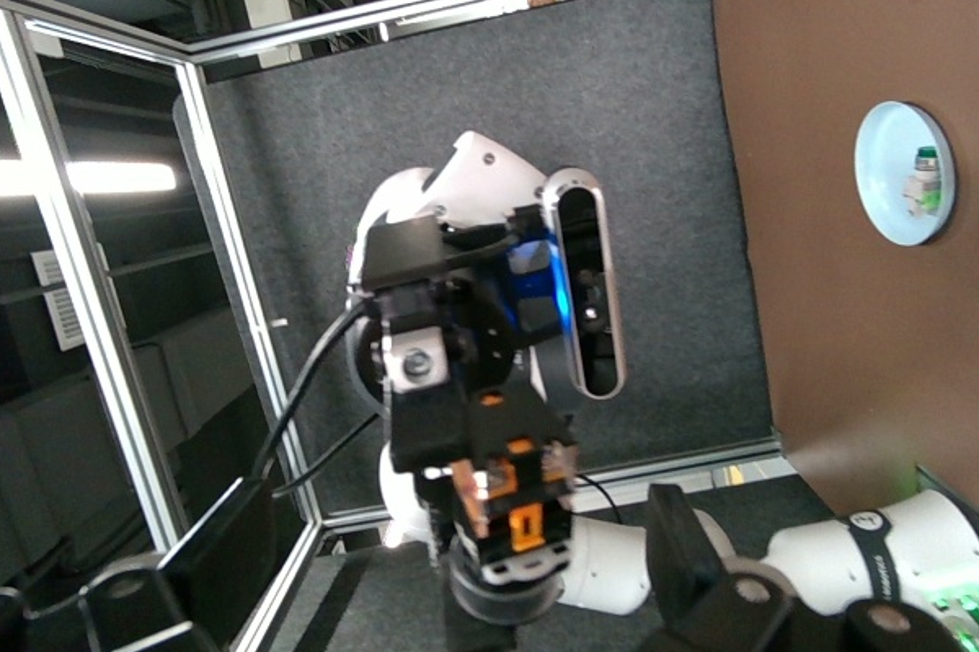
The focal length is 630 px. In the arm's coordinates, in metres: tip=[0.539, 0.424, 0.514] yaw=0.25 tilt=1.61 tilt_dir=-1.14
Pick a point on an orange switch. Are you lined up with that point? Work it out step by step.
Orange switch: pixel (527, 528)
Where the gripper would land if lowered straight down: (482, 493)
Gap right in the image ≈ 0.021 m
Gap up in the image ≈ -0.008 m
Image right, in the arm's axes = (cos(yaw), sin(yaw)) = (cos(0.25), sin(0.25)) = (0.969, 0.247)
Image up, in the arm's axes = (-sin(yaw), cos(yaw)) = (-0.247, 0.969)
Move = gap right · image right + gap up · image up = 0.021 · (0.969, 0.247) + (-0.008) · (-0.247, 0.969) = (0.022, -0.003) m
Goal = tip + move = (0.539, 0.424) + (0.022, -0.003) = (0.561, 0.421) m
Length of the move = √(0.022² + (-0.003)²) = 0.022 m
Lined up (within 0.02 m)? 0.022 ≥ 0.02, so no
